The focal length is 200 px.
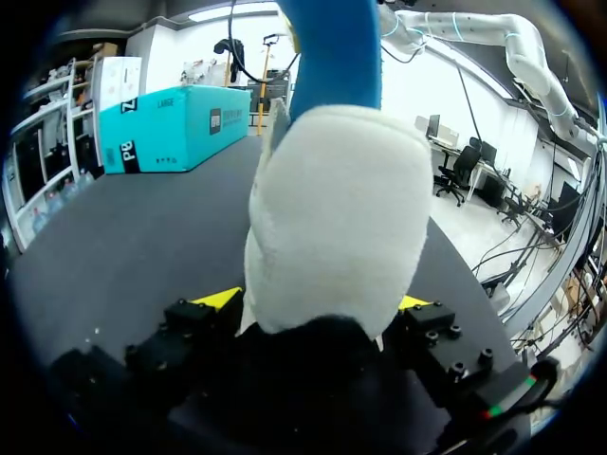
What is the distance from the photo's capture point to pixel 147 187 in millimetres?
246

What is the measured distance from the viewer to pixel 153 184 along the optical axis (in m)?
0.256

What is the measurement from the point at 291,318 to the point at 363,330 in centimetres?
2.6

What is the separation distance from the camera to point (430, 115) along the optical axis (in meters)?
2.602

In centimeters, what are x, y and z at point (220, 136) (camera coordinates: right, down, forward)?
(-20.7, -20.4, 41.0)

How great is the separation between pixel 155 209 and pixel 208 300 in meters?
0.193

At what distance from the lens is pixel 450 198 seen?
2.651 meters

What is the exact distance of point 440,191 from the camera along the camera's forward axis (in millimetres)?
2604

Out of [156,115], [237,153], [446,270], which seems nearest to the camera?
[446,270]

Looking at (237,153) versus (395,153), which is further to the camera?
(237,153)

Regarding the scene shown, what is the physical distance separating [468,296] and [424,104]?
3644 mm

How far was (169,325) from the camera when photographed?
60 mm

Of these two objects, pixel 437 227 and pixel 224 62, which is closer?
pixel 437 227

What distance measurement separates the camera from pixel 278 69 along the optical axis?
2093 millimetres

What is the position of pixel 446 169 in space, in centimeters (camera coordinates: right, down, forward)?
(215.2, -83.8, 248.8)

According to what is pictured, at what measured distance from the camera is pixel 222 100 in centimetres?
36.3

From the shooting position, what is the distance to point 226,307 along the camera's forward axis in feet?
0.257

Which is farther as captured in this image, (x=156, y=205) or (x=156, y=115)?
(x=156, y=115)

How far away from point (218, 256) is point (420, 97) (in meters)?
3.702

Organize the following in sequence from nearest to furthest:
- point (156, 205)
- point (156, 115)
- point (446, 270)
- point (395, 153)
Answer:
point (395, 153)
point (446, 270)
point (156, 205)
point (156, 115)

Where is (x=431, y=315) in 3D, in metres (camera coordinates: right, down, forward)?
(0.050, 0.038, 0.064)

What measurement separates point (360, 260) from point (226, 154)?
433mm

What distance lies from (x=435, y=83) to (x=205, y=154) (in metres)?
3.840
